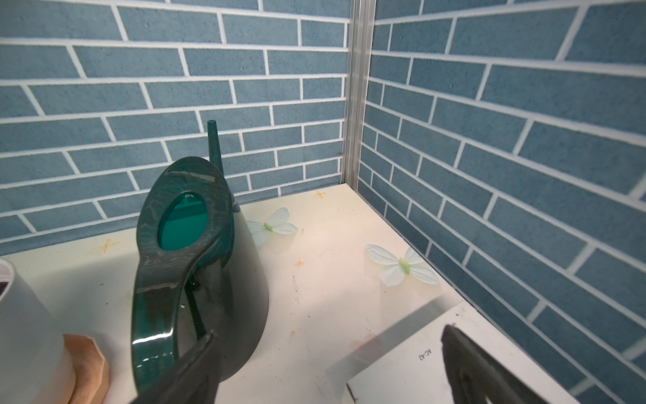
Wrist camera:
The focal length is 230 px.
Find the real distance, not the image one, between pixel column 506, row 158 and pixel column 238, row 328.
=> 34.2 centimeters
Report the depth value at pixel column 105, row 78.
=> 31.9 centimeters
How far does pixel column 304, row 380 sit from pixel column 420, row 20?
=> 46.1 centimeters
Give the 3D distance separating pixel column 242, row 377 and pixel column 545, row 274.
=> 34.1 centimeters
So how far away from us is pixel column 242, row 377 in this picture?
=> 22.5 centimeters
Does the camera see pixel column 420, row 20 from a shorter distance than pixel column 238, row 328? Write 1 for yes and 0 for no.
=> 0
Identify the one closer to the camera: pixel column 506, row 158 or pixel column 304, row 380.
=> Pixel column 304, row 380
